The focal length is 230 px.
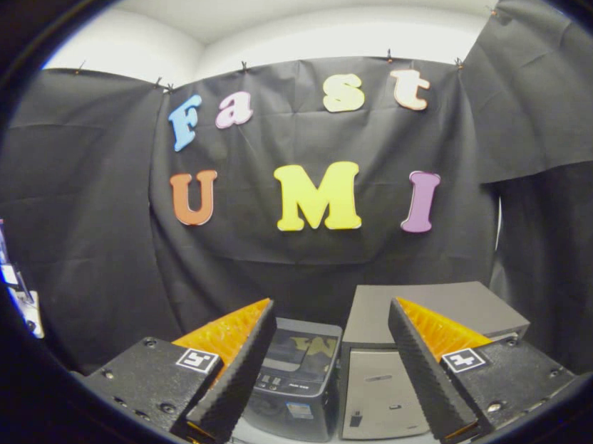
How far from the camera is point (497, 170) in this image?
1.904ft

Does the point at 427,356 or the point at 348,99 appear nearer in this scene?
the point at 427,356

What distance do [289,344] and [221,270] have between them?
2.052 ft

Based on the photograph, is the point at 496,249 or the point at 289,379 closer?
the point at 289,379

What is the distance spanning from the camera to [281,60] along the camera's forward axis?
0.99 m

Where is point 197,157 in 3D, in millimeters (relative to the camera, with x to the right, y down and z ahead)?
(-555, -389, 1130)

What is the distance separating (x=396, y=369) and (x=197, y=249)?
43.64 inches

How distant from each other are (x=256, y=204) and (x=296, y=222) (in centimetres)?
20.7

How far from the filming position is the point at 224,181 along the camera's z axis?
3.549ft

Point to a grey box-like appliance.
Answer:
[383, 382]

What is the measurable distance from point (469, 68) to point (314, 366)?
1.47m

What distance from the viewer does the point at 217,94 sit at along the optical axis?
1084 millimetres

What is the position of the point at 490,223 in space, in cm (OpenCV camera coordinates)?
(76.5, 1.9, 67.8)

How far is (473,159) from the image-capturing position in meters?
0.71

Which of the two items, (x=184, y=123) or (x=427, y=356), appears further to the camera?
(x=184, y=123)

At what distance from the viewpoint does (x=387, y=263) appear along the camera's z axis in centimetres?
89.9

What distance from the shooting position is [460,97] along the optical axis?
70.7cm

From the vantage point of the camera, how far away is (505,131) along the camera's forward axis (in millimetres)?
481

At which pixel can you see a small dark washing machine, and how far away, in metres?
(295, 381), 0.450 metres
